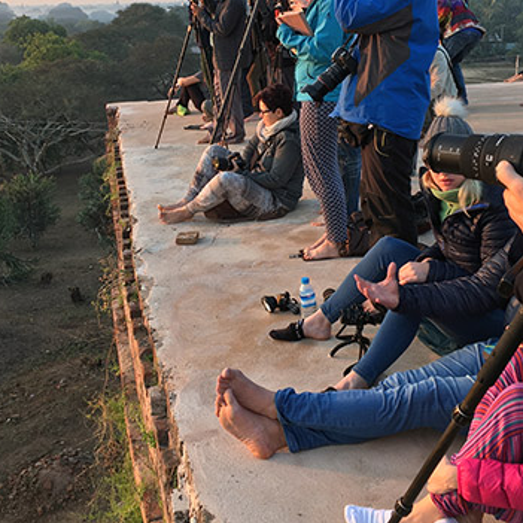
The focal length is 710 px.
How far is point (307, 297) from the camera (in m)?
3.454
